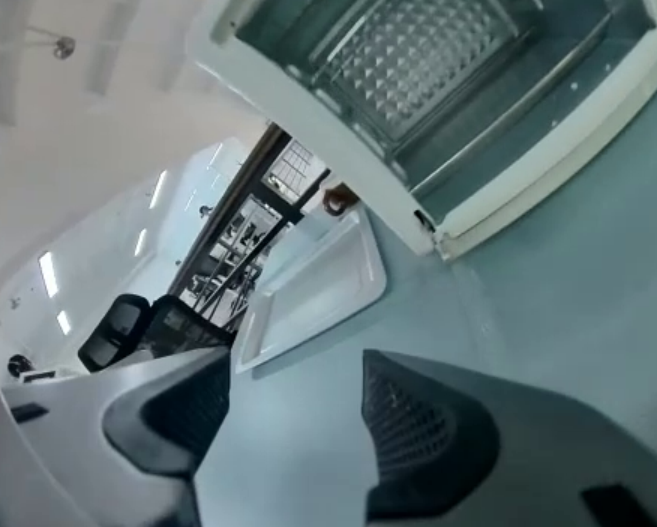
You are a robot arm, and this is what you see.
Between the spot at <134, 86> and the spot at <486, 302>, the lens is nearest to the spot at <486, 302>.
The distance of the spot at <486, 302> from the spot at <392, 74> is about 34.4 cm.
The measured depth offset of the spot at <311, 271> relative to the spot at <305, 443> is 22.5 cm.
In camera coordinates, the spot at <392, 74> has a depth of 28.4 cm.
